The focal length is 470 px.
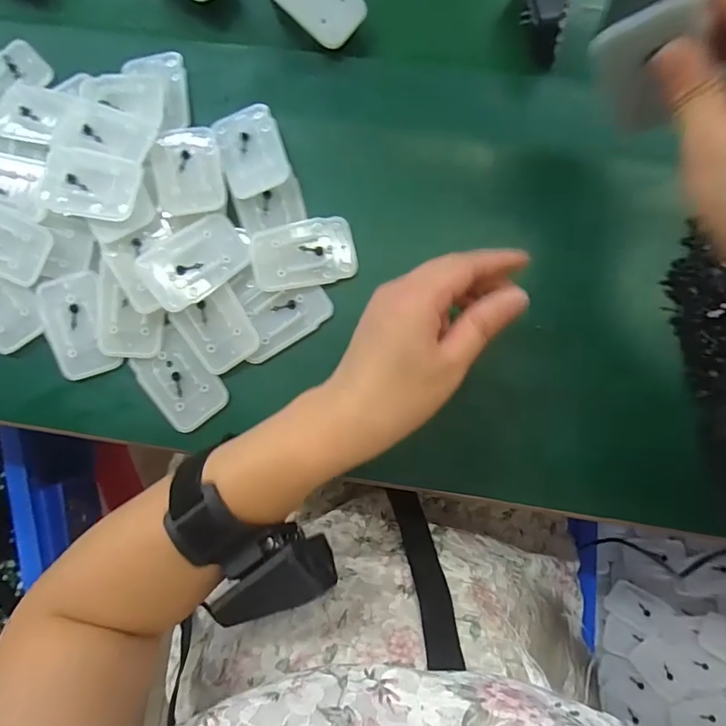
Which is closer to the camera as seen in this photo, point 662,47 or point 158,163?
point 662,47

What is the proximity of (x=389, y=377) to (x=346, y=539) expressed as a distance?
0.206 meters

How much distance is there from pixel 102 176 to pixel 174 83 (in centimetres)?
9.1

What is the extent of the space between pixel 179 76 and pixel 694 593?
0.743 m

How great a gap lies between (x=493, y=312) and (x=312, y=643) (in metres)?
0.238

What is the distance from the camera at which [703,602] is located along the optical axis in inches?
22.04

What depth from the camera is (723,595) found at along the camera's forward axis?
0.558 metres

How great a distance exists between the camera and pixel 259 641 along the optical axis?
1.065 ft

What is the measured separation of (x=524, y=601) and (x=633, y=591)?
1.049 ft

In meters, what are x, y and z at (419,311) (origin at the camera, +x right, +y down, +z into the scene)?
(0.026, -0.024, 0.222)

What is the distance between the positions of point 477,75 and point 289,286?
0.214 meters

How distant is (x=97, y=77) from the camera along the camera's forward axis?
0.325 m

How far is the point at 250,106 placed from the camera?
32.8 cm

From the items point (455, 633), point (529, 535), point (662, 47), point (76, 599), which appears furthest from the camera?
point (529, 535)

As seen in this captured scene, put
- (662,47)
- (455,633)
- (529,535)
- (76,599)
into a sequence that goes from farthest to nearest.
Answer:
(529,535), (455,633), (76,599), (662,47)

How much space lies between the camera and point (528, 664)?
300 millimetres

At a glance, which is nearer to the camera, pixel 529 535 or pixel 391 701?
pixel 391 701

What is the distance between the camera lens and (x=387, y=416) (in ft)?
0.734

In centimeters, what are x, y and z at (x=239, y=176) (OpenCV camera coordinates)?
(-8.4, -12.8, 32.0)

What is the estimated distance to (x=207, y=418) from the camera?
320mm

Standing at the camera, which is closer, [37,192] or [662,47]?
[662,47]

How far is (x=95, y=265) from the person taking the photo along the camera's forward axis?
0.316m

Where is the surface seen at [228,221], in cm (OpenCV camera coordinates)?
(-9.2, -9.7, 32.0)
